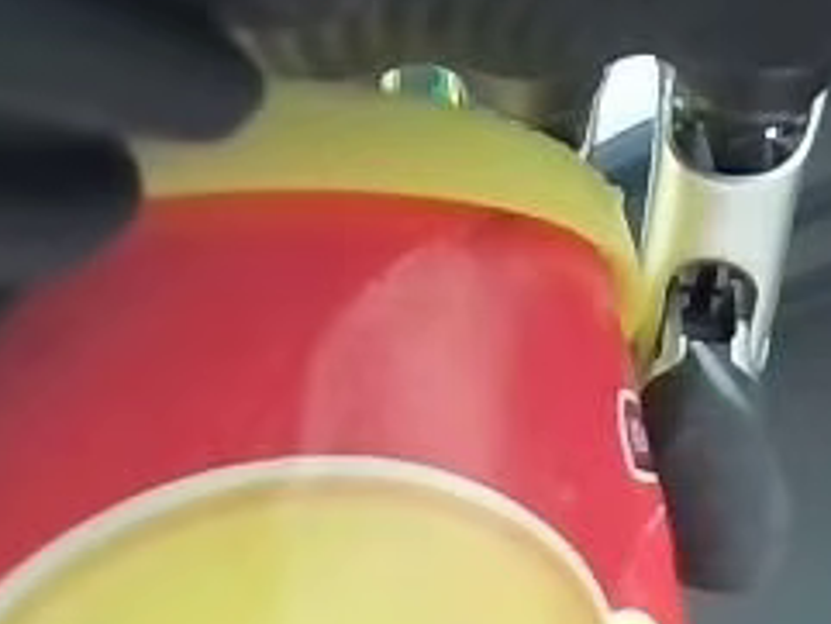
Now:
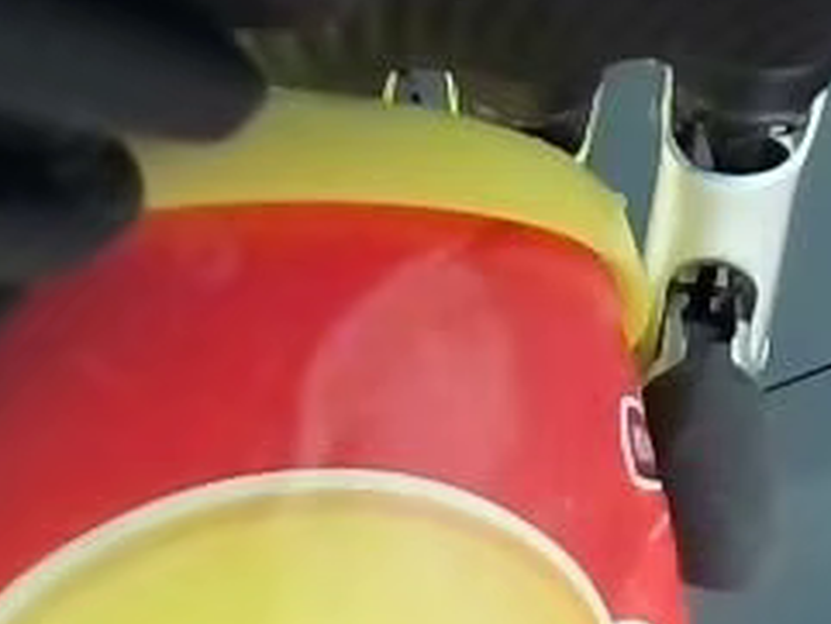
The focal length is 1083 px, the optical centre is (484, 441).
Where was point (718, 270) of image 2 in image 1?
on the gripper
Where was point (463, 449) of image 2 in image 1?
moved
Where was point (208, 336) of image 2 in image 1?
moved
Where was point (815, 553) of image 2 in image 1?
out of view
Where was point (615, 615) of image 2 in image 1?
on the gripper
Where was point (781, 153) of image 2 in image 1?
on the gripper
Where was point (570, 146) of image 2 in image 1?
on the gripper
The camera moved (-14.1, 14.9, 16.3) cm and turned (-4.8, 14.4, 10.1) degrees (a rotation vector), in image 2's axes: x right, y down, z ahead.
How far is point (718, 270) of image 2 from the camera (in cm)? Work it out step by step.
Match in image 1: it moves with the camera, so can't triangulate
Depth ≈ 11.8 cm
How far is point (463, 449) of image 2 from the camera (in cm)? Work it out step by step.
Match in image 1: it moved, so can't triangulate
Depth ≈ 7.4 cm
